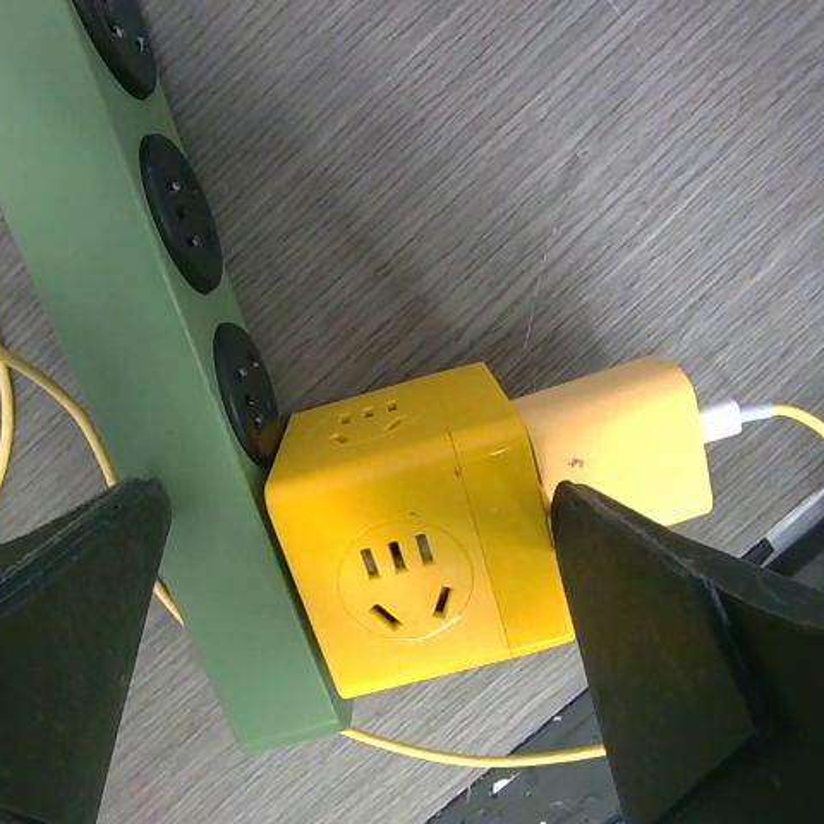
(1) What is the distance that the fingertips are from the green socket strip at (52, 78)? (Unit: centimetres)
Solution: 11
